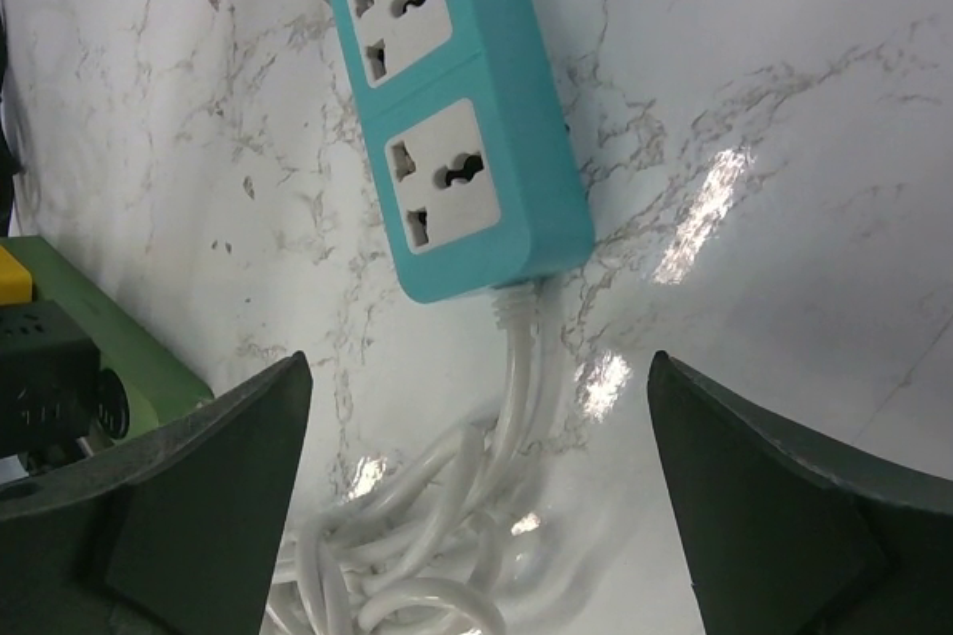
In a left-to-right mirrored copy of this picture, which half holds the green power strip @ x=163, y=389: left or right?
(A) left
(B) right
B
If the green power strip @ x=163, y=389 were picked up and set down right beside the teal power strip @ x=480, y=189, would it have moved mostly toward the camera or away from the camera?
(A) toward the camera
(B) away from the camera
A
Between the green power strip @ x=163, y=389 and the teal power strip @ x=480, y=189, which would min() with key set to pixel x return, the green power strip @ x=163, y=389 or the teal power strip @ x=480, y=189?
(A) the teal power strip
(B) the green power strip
B
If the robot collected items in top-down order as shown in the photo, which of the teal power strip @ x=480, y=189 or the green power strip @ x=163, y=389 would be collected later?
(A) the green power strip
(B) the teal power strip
A
